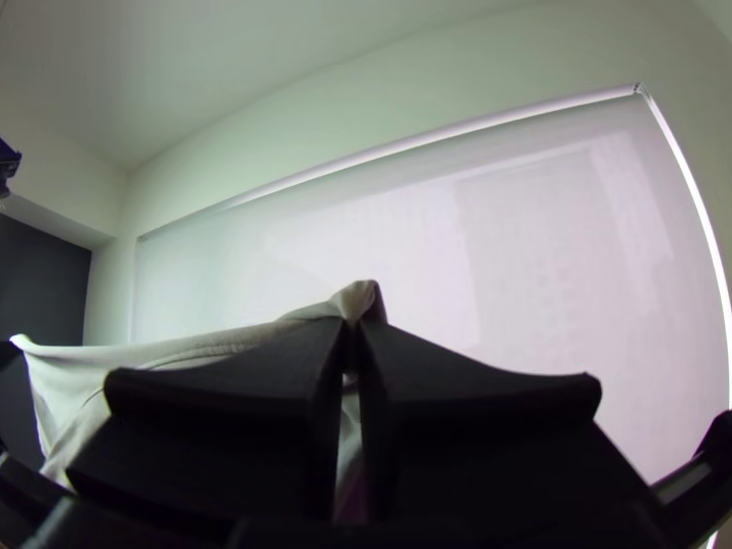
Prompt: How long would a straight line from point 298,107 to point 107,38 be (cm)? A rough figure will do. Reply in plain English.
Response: 72 cm

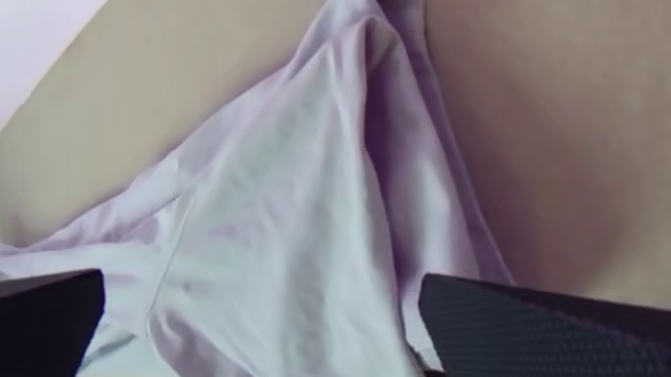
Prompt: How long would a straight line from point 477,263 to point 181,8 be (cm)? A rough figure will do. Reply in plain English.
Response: 25 cm

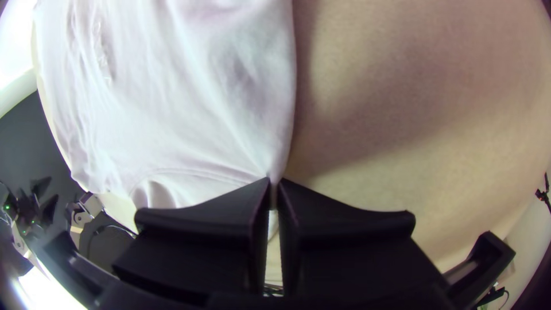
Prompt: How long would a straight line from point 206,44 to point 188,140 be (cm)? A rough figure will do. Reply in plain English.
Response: 6 cm

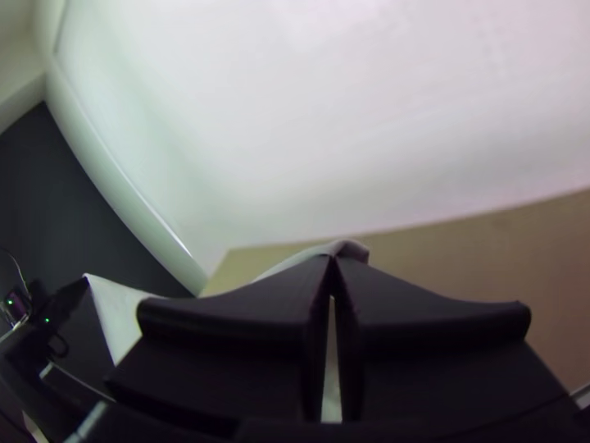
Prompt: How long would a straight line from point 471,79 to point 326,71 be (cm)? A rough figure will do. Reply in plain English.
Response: 27 cm

